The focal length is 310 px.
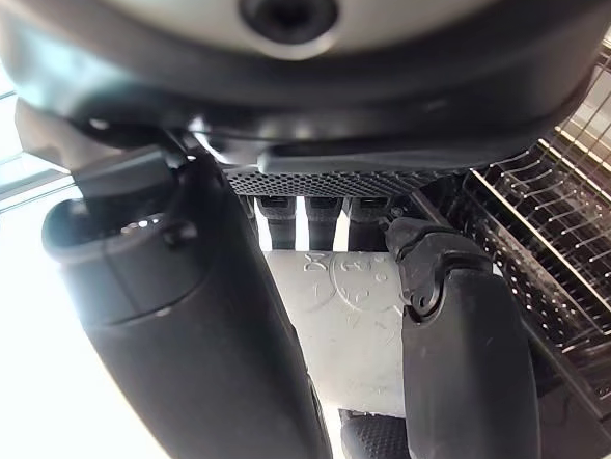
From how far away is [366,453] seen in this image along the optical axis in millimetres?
139

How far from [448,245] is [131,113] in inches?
3.26

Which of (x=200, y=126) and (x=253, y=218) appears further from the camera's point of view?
(x=253, y=218)

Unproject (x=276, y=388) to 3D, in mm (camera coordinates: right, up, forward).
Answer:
(-6, -36, 69)

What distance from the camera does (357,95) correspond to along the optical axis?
1.86 inches

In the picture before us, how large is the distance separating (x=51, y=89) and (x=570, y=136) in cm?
64.6

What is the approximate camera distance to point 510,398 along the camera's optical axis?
0.089m

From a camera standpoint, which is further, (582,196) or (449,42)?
(582,196)

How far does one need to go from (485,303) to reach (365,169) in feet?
0.183

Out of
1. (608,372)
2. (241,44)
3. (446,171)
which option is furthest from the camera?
(608,372)

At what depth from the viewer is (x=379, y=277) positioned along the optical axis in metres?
0.107

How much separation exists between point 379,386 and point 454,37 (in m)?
0.094

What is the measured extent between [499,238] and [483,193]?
2.97 inches

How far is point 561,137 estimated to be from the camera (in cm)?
50.0

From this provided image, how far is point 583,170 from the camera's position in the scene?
18.34 inches

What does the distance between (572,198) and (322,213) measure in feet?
1.610

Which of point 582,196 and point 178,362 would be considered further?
point 582,196

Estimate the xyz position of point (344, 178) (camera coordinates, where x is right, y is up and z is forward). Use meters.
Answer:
(0.011, 0.014, 0.085)

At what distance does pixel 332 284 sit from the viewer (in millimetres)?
109

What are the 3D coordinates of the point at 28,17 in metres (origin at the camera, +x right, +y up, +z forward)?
(-0.034, 0.026, 0.038)

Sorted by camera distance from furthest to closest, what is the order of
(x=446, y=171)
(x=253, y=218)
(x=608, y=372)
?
(x=608, y=372), (x=253, y=218), (x=446, y=171)

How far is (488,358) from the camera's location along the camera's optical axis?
0.295 feet

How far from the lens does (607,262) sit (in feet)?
1.307
